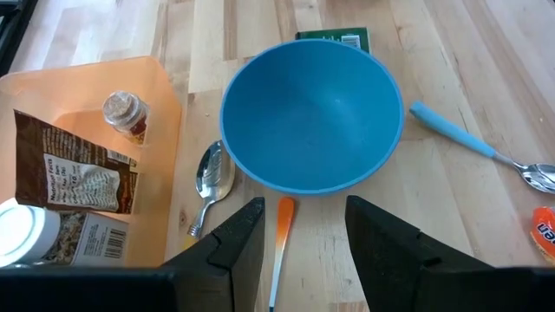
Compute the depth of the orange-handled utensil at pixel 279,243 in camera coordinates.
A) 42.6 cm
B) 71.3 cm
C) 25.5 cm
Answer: C) 25.5 cm
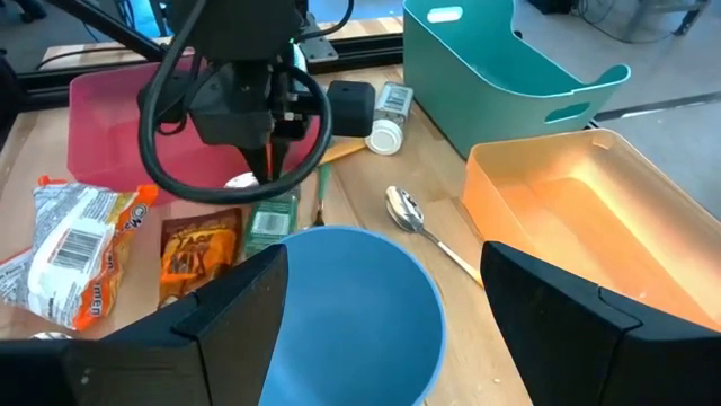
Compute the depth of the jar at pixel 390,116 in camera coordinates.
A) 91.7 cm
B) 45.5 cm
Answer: B) 45.5 cm
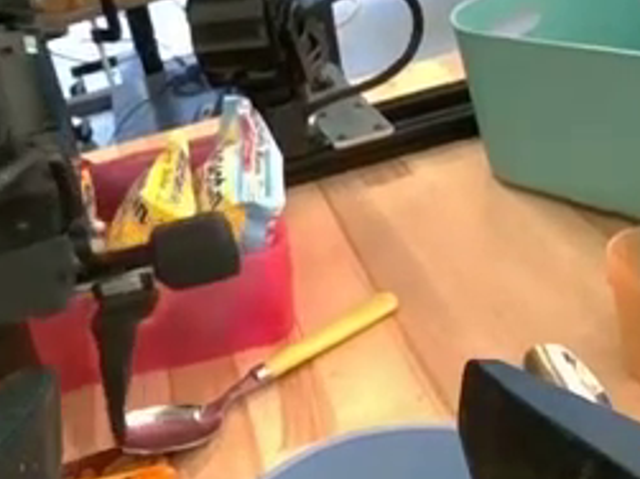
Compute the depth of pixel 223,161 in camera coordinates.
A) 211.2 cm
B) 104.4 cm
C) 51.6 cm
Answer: C) 51.6 cm
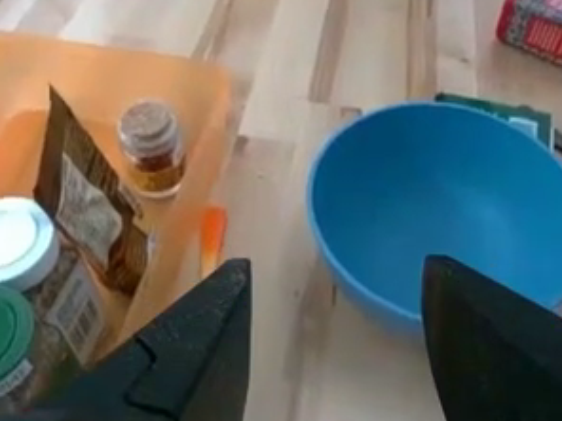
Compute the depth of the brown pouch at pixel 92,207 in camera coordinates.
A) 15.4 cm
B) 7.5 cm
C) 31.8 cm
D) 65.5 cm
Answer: C) 31.8 cm
